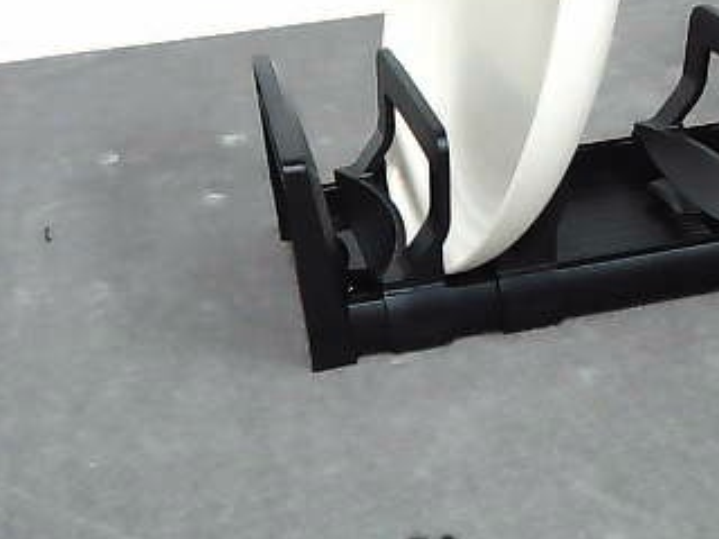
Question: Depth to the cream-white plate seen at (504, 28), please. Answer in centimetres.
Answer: about 39.5 centimetres

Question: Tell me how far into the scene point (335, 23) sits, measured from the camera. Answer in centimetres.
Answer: about 71.2 centimetres

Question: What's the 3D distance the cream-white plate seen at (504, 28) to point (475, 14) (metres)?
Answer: about 0.030 metres

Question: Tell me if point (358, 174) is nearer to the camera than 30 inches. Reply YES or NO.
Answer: YES

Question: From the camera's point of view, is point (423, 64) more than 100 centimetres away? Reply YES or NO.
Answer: NO

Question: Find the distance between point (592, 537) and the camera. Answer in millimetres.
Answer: about 278 millimetres

